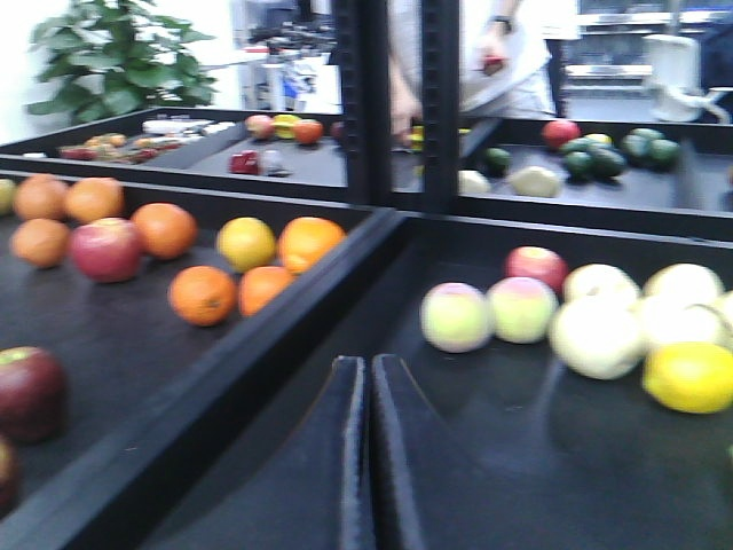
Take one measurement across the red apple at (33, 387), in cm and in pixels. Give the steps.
Actual span ≈ 8.4 cm
Endpoints: (33, 347), (33, 441)
Apparent span = 441 − 347 = 94 px
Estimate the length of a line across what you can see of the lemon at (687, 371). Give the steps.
Actual span ≈ 6.4 cm
Endpoints: (687, 342), (687, 411)
Apparent span = 411 − 342 = 69 px
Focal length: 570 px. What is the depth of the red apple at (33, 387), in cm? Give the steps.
Distance from the camera = focal length × actual span / apparent span = 570 × 8.4 / 94 = 50.9 cm
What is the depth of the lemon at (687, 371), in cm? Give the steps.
Distance from the camera = focal length × actual span / apparent span = 570 × 6.4 / 69 = 52.9 cm
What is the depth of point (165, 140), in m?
1.676
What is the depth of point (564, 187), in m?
1.201
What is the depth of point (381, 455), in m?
0.096
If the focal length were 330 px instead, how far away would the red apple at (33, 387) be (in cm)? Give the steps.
Distance from the camera = focal length × actual span / apparent span = 330 × 8.4 / 94 = 29.5 cm
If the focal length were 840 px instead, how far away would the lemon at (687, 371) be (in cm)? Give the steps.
Distance from the camera = focal length × actual span / apparent span = 840 × 6.4 / 69 = 77.9 cm
